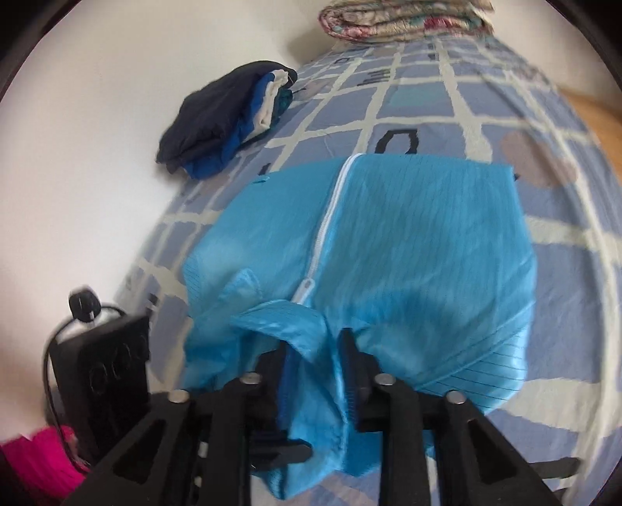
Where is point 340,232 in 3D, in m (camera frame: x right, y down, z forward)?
(0.021, -0.029, 0.181)

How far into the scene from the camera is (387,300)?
0.137 meters

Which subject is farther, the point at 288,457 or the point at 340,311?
the point at 340,311

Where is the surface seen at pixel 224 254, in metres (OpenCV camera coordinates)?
(-0.096, -0.017, 0.248)

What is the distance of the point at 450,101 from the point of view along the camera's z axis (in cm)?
26.9

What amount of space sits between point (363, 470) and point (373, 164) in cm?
23.6

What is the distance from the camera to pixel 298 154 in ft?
1.218

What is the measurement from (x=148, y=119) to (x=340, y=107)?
60.3cm

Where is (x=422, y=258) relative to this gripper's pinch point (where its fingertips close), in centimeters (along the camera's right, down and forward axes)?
(6.5, -4.4, 0.4)

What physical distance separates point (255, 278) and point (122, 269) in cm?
64.1

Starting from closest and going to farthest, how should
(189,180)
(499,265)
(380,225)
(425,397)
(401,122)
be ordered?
(425,397)
(499,265)
(380,225)
(401,122)
(189,180)

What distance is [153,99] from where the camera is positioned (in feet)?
1.631

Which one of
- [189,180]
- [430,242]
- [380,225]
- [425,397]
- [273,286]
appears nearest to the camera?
[425,397]

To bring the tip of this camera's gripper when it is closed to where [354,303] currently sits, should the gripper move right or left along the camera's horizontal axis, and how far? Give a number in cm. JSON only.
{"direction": "right", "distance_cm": 2.5}

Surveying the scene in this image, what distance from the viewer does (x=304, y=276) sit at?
7.26 inches

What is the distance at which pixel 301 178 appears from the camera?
24.0 centimetres

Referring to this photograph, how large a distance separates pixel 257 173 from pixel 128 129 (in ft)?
1.723

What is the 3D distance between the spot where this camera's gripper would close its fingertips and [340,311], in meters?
0.030

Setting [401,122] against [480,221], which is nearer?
[480,221]

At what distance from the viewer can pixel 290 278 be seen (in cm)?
19.1

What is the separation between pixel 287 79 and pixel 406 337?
2.228 ft

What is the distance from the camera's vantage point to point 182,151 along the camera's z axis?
448 mm

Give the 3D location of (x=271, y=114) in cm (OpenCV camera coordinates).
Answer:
(-9.1, -34.9, 45.2)

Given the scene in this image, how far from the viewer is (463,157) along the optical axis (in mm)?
209

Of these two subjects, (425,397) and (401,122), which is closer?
(425,397)

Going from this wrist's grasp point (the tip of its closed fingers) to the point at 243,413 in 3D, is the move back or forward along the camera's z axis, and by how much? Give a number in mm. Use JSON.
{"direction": "back", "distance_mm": 71}

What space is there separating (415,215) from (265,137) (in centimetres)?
46.4
